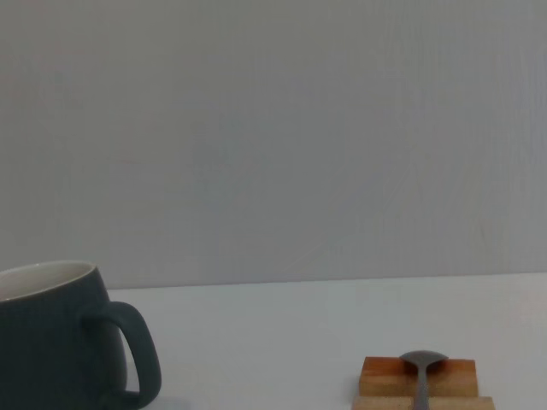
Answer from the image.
(1) How far from the camera would you say pixel (208, 234) is? Report lengths in centimetres. Answer in a sentence.
Solution: Pixel (208, 234) sits about 52.3 cm away.
(2) From the camera, how far is pixel (102, 22)? Report lengths in centimetres. Answer in a sentence.
Solution: That's 48.4 cm.
(3) I'd like the distance from the camera to pixel (326, 126). Report lengths in centimetres. Tell me briefly.
Solution: Roughly 48.2 cm from the viewpoint.
(4) Camera distance of pixel (12, 103)? Report lengths in centimetres. Answer in a sentence.
Solution: That's 51.9 cm.
(5) Guess how far pixel (248, 78) is from the lens. Report lengths in centimetres. Tell me briefly.
Solution: About 47.9 cm.
(6) From where this photo was taken, how far away is pixel (91, 46)? Report lengths in centimetres. Answer in a sentence.
Solution: Pixel (91, 46) sits about 49.1 cm away.
(7) Pixel (109, 14) — depth? Report lengths in centimetres. Answer in a sentence.
Solution: Pixel (109, 14) sits about 48.1 cm away.
